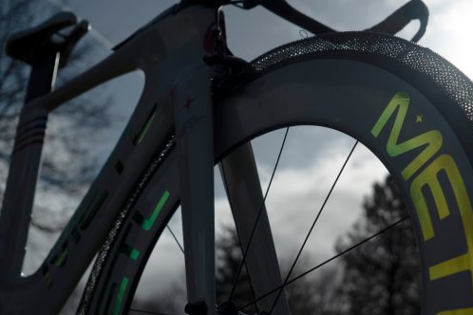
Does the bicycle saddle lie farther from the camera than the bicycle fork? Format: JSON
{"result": true}
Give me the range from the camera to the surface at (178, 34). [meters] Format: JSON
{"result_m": 1.45}
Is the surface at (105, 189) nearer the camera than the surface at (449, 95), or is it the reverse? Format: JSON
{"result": "surface at (449, 95)"}
